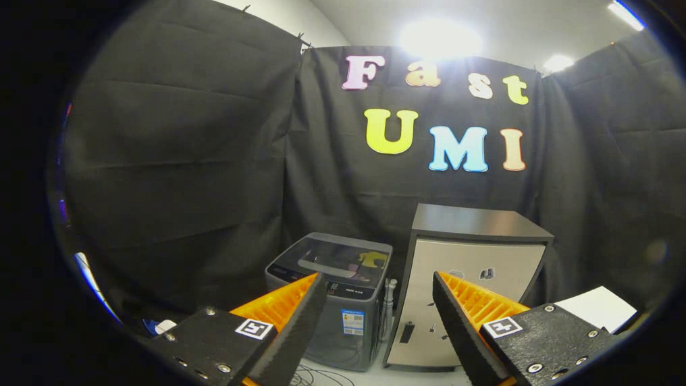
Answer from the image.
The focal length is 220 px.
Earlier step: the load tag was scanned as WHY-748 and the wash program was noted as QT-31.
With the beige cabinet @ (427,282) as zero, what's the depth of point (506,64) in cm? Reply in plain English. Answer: 50.9cm behind.
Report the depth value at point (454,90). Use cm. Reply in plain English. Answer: It's roughly 111.7cm from the lens.
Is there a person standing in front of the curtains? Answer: No, nobody is standing there.
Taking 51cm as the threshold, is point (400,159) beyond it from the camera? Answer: Yes
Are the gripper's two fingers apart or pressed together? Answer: The gripper's two fingers are apart.
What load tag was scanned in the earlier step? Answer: WHY-748
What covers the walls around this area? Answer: The walls are covered with black fabric hung like curtains.
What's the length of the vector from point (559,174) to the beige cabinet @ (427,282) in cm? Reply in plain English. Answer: Just about 111.6cm.
